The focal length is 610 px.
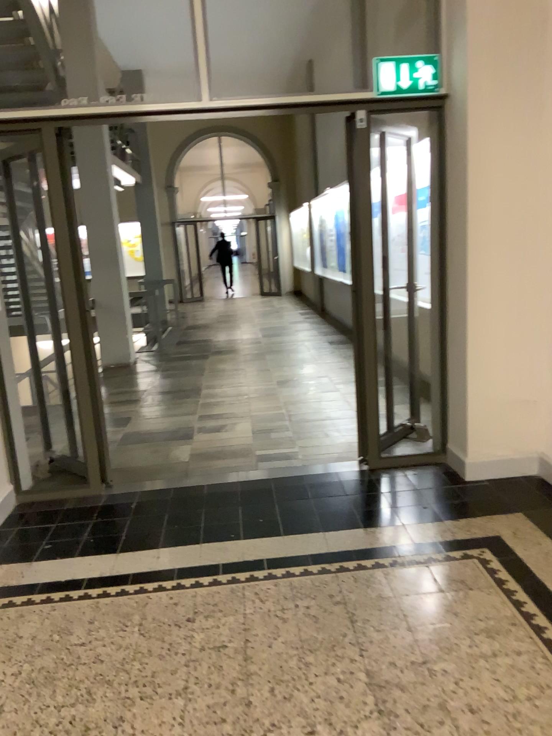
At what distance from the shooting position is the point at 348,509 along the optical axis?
3.25m

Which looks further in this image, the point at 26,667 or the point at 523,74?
the point at 523,74

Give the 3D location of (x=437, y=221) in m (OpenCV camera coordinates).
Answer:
(0.99, -0.89, 3.77)

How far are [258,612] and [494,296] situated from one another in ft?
6.84

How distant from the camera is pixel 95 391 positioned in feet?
11.8

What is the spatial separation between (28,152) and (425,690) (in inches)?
142

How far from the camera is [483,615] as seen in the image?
89.6 inches

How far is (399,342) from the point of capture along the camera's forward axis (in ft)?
13.4

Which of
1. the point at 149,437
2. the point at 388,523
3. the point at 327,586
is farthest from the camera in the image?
the point at 149,437

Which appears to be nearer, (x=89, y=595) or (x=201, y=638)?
(x=201, y=638)

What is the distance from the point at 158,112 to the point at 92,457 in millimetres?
2018

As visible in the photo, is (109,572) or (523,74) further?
(523,74)

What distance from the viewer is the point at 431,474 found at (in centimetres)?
361

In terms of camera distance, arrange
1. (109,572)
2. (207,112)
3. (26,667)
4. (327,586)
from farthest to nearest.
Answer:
1. (207,112)
2. (109,572)
3. (327,586)
4. (26,667)

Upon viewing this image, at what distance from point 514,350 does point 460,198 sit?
90 centimetres

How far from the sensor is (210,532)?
3102mm

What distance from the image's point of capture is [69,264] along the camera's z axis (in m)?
3.51

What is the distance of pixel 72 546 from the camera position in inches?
119

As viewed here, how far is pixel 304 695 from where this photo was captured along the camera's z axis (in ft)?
6.38

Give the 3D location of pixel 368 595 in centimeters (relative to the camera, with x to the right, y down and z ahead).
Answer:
(37, 93, 246)

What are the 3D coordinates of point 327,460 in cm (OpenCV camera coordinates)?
(33, 61, 397)

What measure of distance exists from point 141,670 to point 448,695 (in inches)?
40.5

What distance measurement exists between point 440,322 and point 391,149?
113 cm
